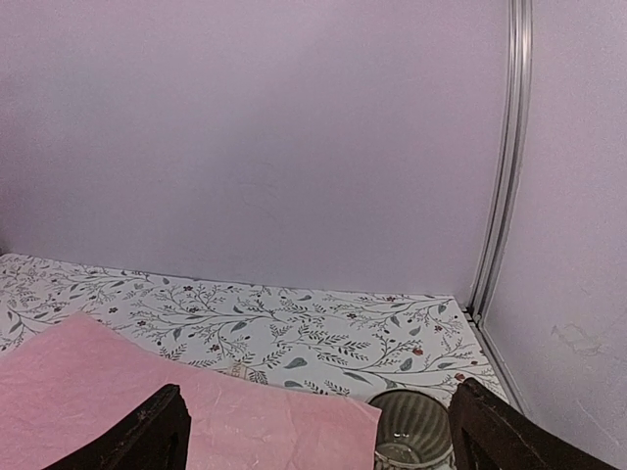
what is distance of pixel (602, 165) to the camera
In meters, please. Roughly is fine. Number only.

0.28

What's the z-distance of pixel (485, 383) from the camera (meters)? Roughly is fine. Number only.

0.37

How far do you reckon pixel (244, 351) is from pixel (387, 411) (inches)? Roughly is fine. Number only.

9

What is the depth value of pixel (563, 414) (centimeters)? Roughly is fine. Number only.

29

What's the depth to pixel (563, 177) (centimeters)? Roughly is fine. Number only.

36

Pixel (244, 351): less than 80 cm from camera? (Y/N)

Y

